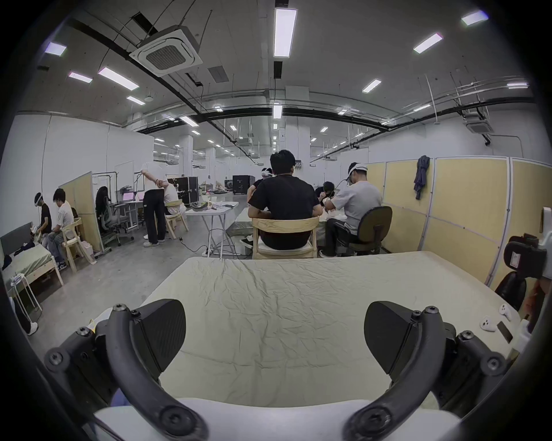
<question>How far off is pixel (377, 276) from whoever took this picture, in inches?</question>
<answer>Approx. 30.8 inches.</answer>
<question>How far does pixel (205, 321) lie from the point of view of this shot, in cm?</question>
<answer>Approx. 50.7 centimeters.</answer>
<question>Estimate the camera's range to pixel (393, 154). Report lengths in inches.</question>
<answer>Approx. 238.9 inches.</answer>
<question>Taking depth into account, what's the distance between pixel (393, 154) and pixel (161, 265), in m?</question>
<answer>Approx. 9.124 meters.</answer>
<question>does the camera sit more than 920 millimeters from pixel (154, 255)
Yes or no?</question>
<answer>Yes.</answer>
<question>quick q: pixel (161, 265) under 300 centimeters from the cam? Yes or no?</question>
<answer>Yes.</answer>
